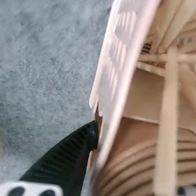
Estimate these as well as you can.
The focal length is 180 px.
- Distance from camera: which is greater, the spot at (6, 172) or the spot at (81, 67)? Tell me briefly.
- Probably the spot at (6, 172).
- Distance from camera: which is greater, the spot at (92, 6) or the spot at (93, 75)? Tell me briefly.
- Probably the spot at (93, 75).
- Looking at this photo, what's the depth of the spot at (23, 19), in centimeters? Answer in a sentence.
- The camera is 19.9 cm from the spot at (23, 19).
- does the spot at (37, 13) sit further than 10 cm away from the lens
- Yes
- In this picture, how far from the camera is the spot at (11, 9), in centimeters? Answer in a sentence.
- It's 19.6 cm away.
